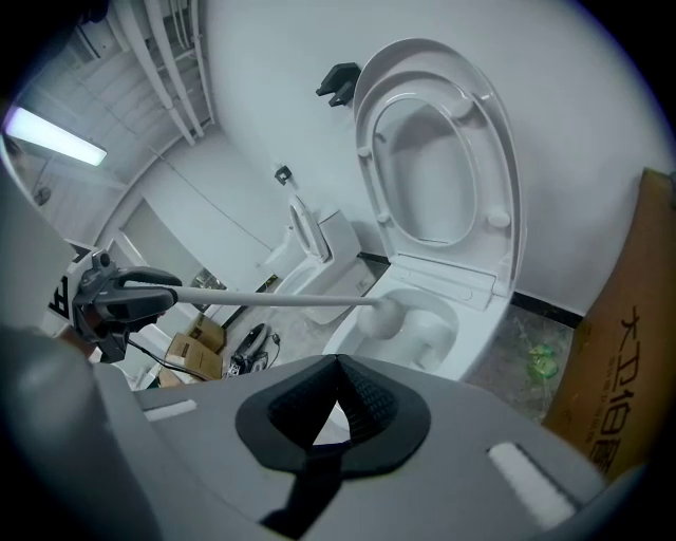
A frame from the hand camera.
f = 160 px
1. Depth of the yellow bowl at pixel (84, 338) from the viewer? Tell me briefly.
I don't see any yellow bowl in this image.
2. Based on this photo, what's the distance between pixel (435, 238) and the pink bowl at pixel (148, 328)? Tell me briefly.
I can't spot any pink bowl.
